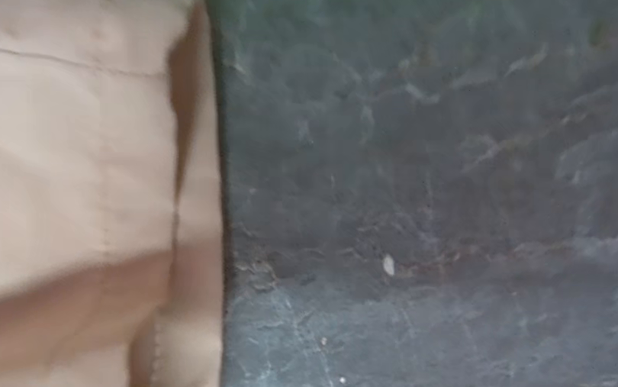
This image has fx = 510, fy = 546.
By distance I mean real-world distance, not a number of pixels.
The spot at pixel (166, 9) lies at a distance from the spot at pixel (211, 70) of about 23 mm.
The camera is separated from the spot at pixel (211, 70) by 171 mm.
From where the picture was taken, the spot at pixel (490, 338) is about 188 mm away.
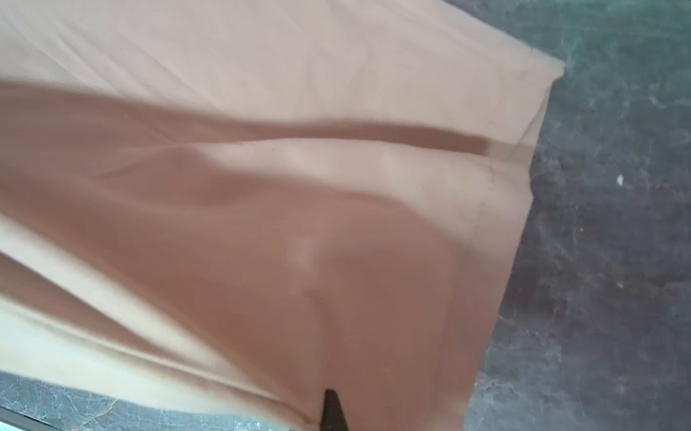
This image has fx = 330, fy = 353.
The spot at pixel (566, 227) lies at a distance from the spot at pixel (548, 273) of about 32 mm.
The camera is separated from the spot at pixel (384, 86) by 226 mm.
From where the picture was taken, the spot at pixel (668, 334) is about 232 mm away.
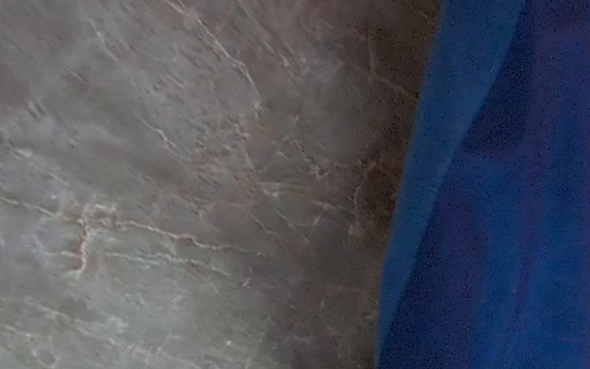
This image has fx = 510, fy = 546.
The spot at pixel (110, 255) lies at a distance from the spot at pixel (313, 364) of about 76 mm.
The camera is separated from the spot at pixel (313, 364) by 188 mm.
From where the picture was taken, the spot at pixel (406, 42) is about 185 mm away.
